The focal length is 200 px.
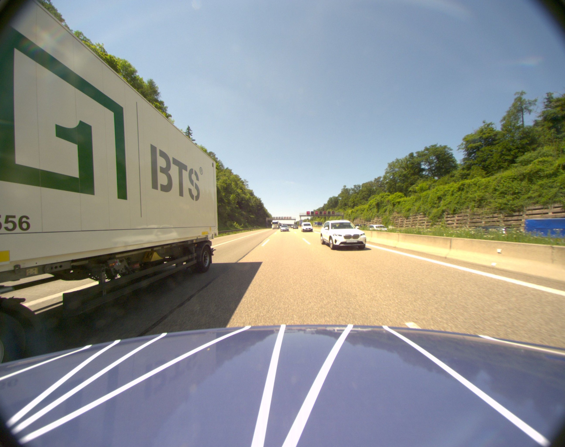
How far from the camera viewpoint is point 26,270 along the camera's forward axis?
2.01m

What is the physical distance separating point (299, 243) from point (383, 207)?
53.7m

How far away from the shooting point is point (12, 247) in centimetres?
188

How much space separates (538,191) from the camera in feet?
76.8

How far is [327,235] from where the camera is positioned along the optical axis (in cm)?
1240

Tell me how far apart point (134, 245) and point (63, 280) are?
1.10 m

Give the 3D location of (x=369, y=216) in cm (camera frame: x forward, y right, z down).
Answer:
(6938, 2992, -335)

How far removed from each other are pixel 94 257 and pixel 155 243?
50.8 inches

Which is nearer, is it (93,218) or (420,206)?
(93,218)

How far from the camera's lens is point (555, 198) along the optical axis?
21.9 metres

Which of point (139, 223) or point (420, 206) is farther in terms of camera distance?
point (420, 206)

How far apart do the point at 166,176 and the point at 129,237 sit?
1701mm

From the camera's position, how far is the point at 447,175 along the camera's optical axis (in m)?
70.0

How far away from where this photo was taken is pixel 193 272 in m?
6.27

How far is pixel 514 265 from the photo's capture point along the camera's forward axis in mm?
5442

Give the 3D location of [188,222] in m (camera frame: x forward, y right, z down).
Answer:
(5.50, -2.62, -0.09)

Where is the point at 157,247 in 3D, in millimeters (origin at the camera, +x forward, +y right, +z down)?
(4101, -2600, 455)

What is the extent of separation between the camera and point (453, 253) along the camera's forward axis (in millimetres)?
7481

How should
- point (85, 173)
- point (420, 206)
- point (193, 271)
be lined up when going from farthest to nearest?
point (420, 206), point (193, 271), point (85, 173)

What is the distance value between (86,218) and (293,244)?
13137 millimetres

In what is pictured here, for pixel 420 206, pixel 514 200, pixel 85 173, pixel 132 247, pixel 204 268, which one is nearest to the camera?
pixel 85 173

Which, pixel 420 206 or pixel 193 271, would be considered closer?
pixel 193 271

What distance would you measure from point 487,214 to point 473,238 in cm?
3200
